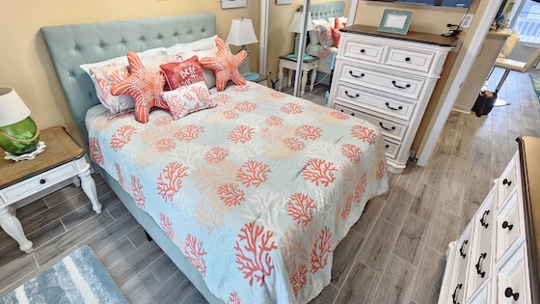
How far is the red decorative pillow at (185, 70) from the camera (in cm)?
201.8
